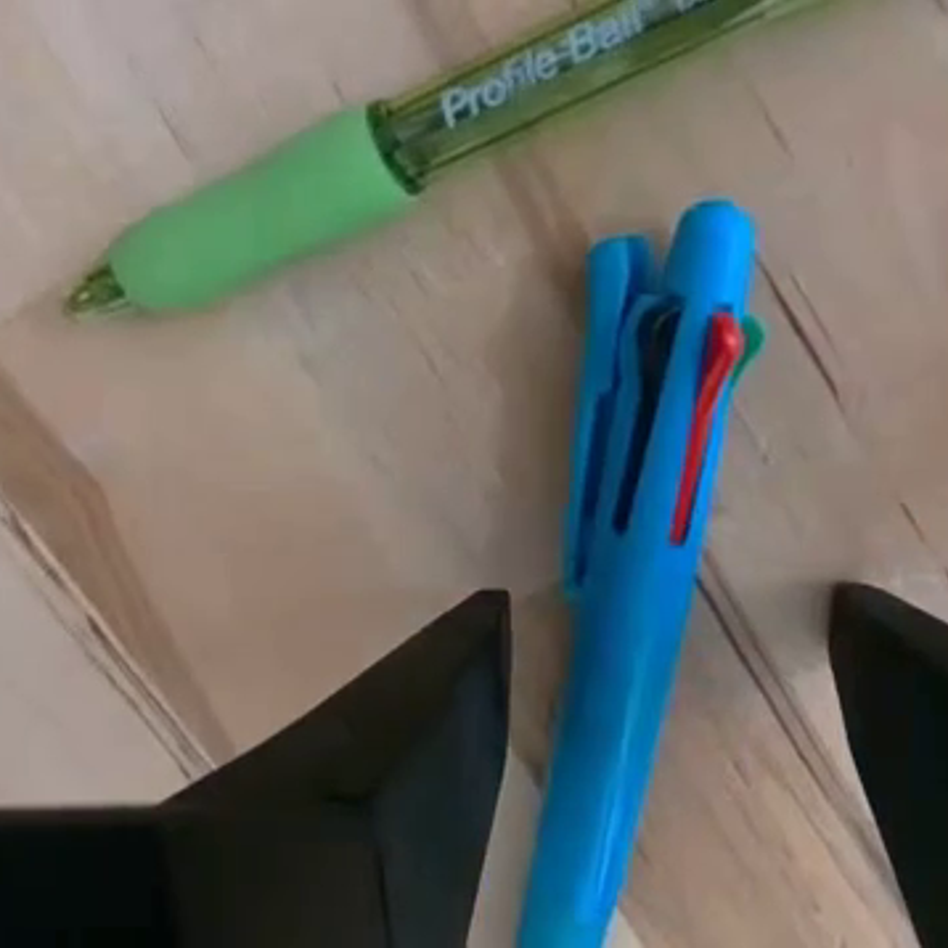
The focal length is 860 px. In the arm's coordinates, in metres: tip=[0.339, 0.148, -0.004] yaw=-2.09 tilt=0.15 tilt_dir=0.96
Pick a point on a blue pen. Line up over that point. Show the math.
Blue pen: pixel (639, 499)
Spot straight below the gripper: (673, 617)
Offset right in the image ≈ -0.004 m
Offset up in the image ≈ 0.019 m
Image right, in the arm's axes = (cos(yaw), sin(yaw)) = (cos(-2.09), sin(-2.09)) = (-0.496, -0.868)
Image up, in the arm's axes = (-sin(yaw), cos(yaw)) = (0.868, -0.496)
Move = offset right · image right + offset up · image up = -0.004 · (-0.496, -0.868) + 0.019 · (0.868, -0.496) = (0.018, -0.006) m
Goal = tip + move = (0.339, 0.148) + (0.018, -0.006) = (0.357, 0.142) m
Length of the move = √(0.018² + (-0.006)²) = 0.019 m
Lined up already (within 0.02 m)? 0.019 < 0.02, so yes
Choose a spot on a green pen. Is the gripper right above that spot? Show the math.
Green pen: pixel (364, 160)
Spot straight below the gripper: (673, 617)
Offset right in the image ≈ -0.033 m
Offset up in the image ≈ 0.055 m
Image right, in the arm's axes = (cos(yaw), sin(yaw)) = (cos(-2.09), sin(-2.09)) = (-0.496, -0.868)
Image up, in the arm's axes = (-sin(yaw), cos(yaw)) = (0.868, -0.496)
Move = offset right · image right + offset up · image up = -0.033 · (-0.496, -0.868) + 0.055 · (0.868, -0.496) = (0.064, 0.001) m
Goal = tip + move = (0.339, 0.148) + (0.064, 0.001) = (0.403, 0.149) m
Length of the move = √(0.064² + 0.001²) = 0.064 m
Lined up (within 0.02 m)? 0.064 ≥ 0.02, so no
